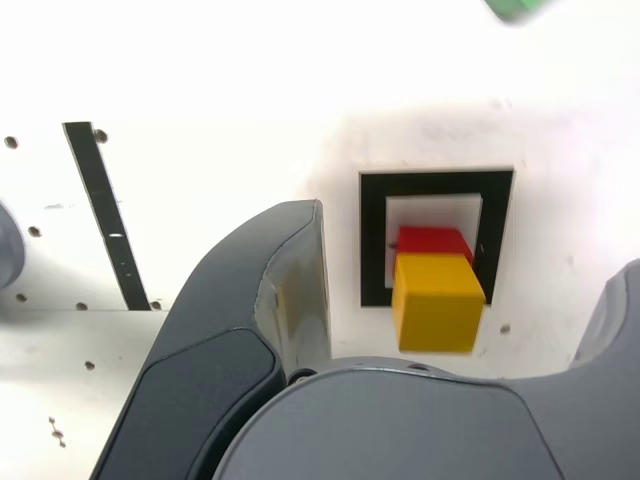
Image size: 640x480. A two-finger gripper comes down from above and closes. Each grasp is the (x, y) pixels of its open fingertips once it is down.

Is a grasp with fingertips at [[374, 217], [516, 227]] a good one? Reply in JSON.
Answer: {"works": false, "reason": "misses"}

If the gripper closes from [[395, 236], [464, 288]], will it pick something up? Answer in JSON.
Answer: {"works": false, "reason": "finger_hits_object"}

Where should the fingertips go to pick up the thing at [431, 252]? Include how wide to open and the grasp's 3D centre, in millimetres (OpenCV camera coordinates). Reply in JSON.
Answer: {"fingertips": [[372, 283], [487, 297]], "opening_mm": 71, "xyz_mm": [69, 30, 239]}

